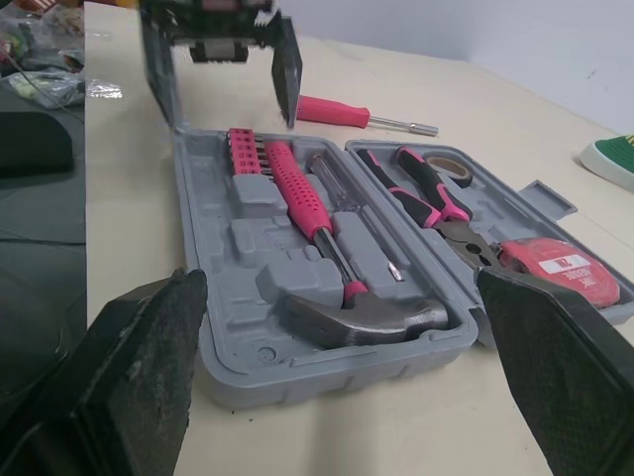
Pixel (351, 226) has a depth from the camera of 22.6 centimeters.
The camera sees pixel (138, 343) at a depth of 6.2 centimeters.
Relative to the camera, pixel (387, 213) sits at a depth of 24.0 centimeters.
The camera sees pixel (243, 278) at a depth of 18.3 centimeters.
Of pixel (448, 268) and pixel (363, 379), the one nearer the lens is pixel (363, 379).
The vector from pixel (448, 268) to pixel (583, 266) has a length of 9.3 centimeters.
